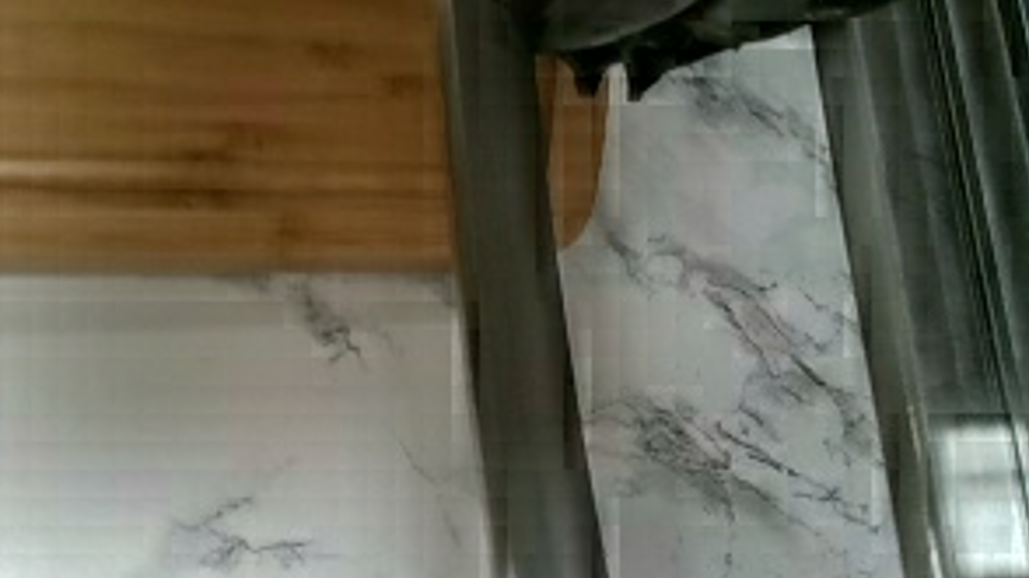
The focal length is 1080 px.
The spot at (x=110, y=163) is 19 millimetres above the countertop.
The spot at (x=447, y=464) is 0 millimetres above the countertop.
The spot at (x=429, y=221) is 18 millimetres above the countertop.
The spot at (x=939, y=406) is 16 millimetres above the countertop.
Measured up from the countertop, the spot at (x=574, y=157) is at 19 millimetres.
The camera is 269 millimetres above the countertop.
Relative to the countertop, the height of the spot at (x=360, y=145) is 19 millimetres.
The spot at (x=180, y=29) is 19 millimetres above the countertop.
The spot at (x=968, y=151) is 38 millimetres above the countertop.
